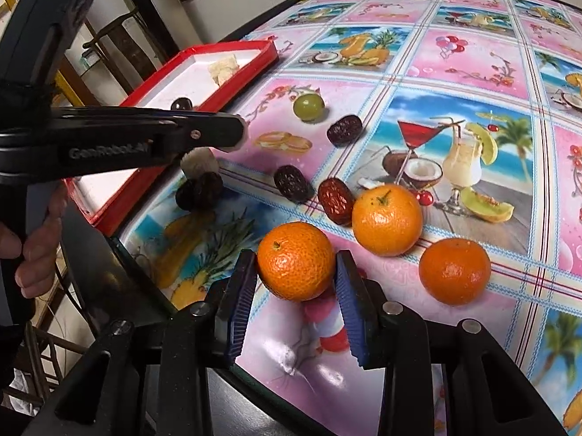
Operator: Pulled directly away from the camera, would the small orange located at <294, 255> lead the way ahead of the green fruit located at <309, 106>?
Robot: No
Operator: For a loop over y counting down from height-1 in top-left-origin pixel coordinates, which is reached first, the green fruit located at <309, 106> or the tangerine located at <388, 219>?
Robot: The tangerine
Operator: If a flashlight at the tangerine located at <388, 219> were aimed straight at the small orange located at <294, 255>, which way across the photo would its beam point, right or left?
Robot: Left
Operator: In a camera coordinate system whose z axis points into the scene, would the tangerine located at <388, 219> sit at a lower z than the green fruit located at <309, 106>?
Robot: Yes
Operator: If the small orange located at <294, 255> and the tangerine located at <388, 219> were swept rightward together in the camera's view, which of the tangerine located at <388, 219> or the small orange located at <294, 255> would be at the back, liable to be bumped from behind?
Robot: The small orange
